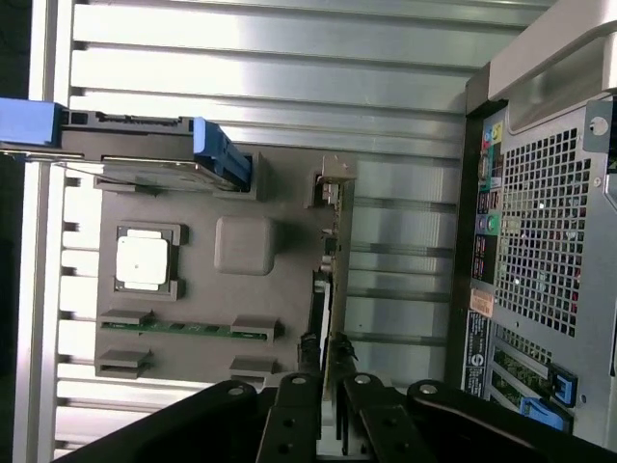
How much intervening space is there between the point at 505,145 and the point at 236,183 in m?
0.196

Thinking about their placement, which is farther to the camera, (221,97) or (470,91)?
(221,97)

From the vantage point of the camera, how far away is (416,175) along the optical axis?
0.333m

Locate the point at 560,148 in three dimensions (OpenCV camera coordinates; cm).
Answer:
(14.5, -5.1, 21.6)

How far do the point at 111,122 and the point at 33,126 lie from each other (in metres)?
0.035

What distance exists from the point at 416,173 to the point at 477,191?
0.052 meters

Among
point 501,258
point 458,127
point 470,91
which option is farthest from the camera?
point 458,127

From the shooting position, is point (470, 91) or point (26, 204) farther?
point (26, 204)

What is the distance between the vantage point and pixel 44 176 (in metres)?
0.337

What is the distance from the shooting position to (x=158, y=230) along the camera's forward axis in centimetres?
31.9

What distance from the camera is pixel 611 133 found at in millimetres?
178

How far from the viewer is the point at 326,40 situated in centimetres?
32.9

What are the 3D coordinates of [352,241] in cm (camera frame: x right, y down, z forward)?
(3.9, 0.5, 33.6)

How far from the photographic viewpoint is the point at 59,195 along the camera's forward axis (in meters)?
0.336

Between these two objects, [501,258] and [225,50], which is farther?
[225,50]

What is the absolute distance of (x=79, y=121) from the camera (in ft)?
0.587

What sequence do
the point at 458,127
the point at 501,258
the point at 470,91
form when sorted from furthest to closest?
the point at 458,127 → the point at 470,91 → the point at 501,258

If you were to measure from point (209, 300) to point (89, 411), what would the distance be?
155mm

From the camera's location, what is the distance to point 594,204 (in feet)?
0.604

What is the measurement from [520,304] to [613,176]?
0.099 metres

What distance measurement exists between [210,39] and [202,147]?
0.214 meters

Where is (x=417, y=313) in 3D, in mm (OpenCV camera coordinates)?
(98, 69, 337)

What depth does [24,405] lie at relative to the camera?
343 millimetres
